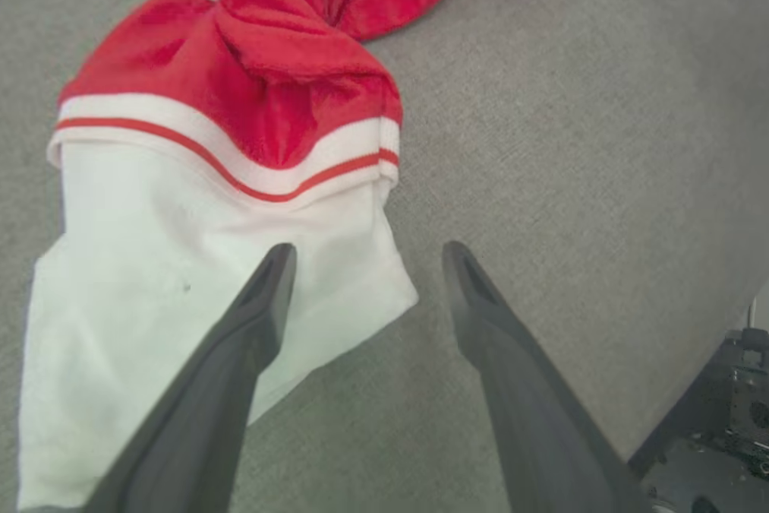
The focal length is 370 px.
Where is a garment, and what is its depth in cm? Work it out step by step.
Position in the image: (224, 145)
Edge pixels: (65, 216), (398, 256)
Span in pixels = √((398 - 65)² + (256 - 216)²) = 335 px
True span ≈ 11.1 cm
Depth = focal length · true span / span in pixels = 370 · 11.1 / 335 = 12.3 cm
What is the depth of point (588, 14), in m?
0.203
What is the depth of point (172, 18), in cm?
14.2
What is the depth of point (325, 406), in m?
0.131
